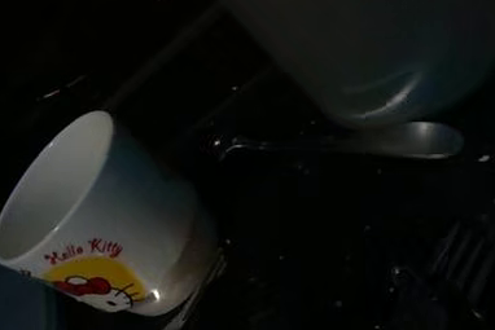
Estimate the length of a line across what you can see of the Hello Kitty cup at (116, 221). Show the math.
Physical span ≈ 7.8 cm
Edge pixels: (57, 291), (165, 165)
Span in pixels = √((165 − 57)² + (291 − 165)²) = 166 px
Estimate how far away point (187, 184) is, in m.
0.282
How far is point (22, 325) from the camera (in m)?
0.320
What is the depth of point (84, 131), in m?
0.273
